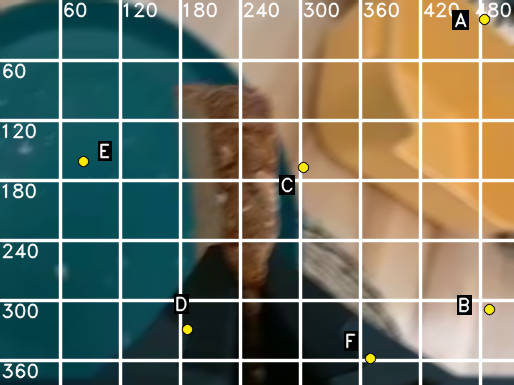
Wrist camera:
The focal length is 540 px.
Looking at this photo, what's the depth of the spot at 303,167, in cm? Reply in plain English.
It's 35.2 centimeters away.
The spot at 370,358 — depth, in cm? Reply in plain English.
I'd estimate 6.4 centimeters.
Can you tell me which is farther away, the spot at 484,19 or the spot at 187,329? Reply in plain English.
The spot at 484,19 lies farther out.
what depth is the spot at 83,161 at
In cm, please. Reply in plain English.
24.2 centimeters from the camera.
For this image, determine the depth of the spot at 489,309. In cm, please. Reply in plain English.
44.9 centimeters.
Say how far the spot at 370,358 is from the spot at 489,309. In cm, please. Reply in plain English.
About 42.7 centimeters.
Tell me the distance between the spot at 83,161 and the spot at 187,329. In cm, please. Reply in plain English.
19.0 centimeters or so.
